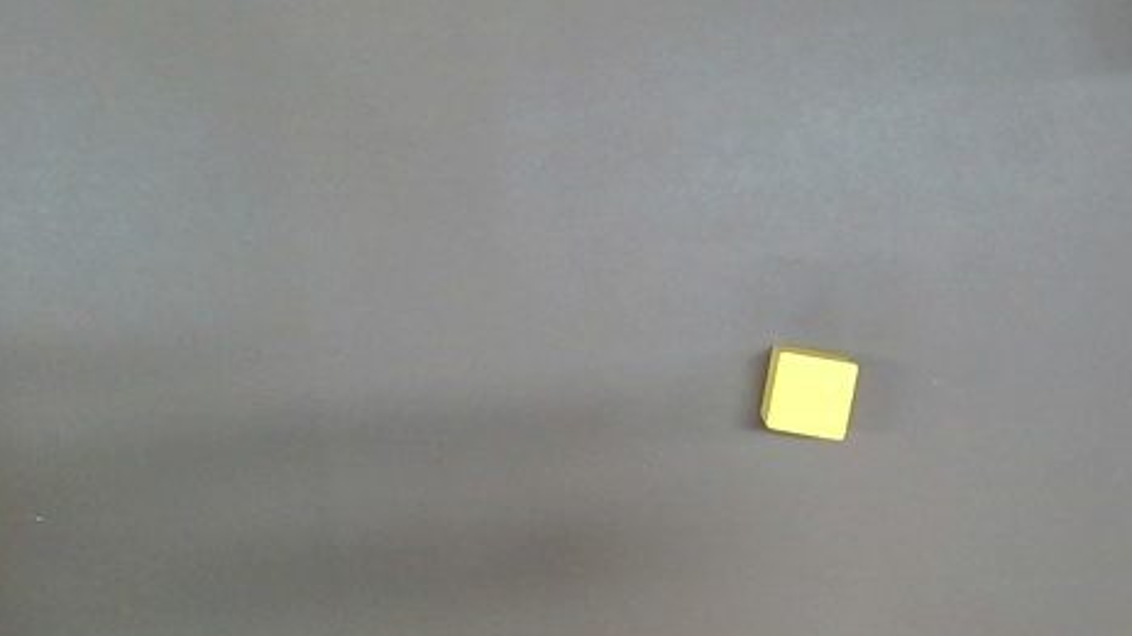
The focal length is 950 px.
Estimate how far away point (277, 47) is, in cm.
59.7
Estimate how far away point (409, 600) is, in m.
0.656
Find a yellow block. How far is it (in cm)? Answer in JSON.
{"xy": [808, 399], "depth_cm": 59.3}
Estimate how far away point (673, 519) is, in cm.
65.0
